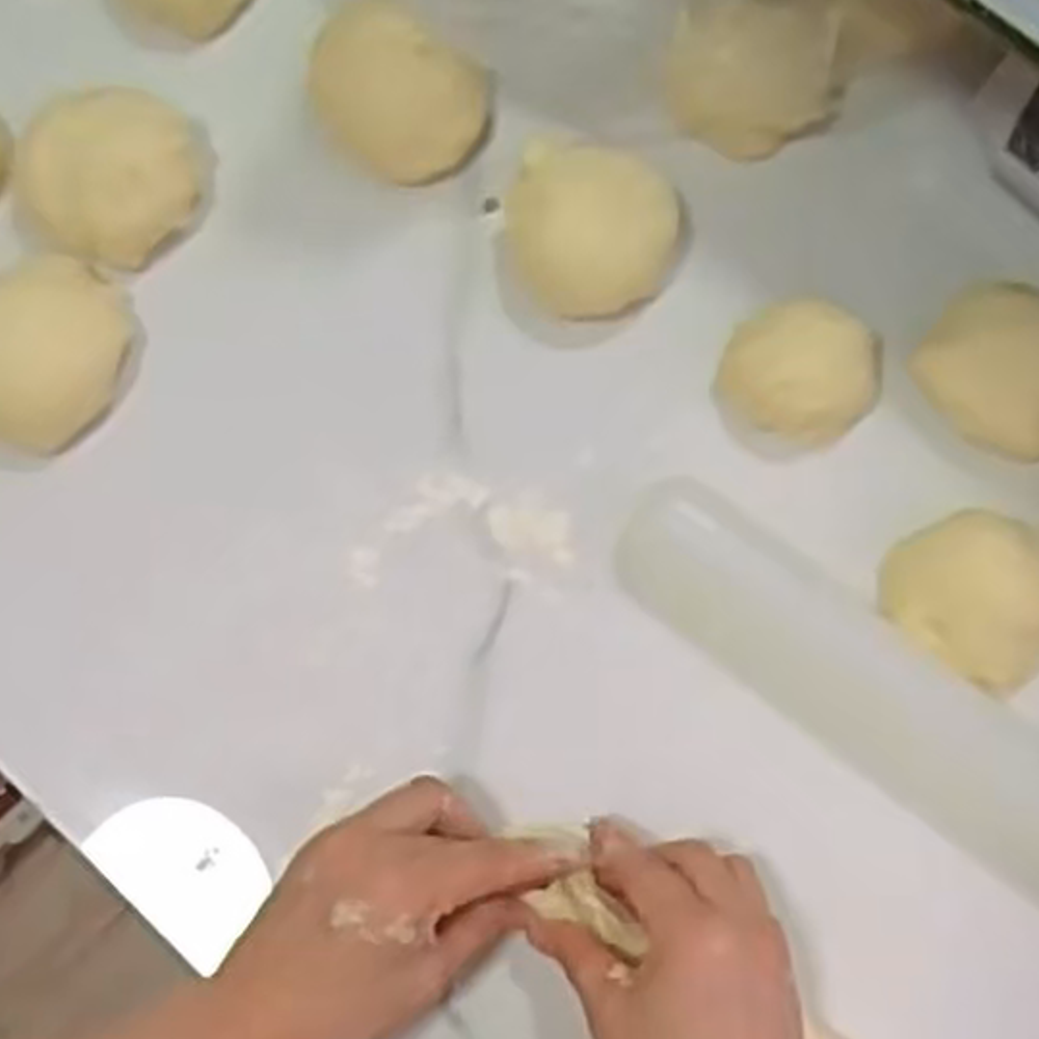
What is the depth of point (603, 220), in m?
0.550
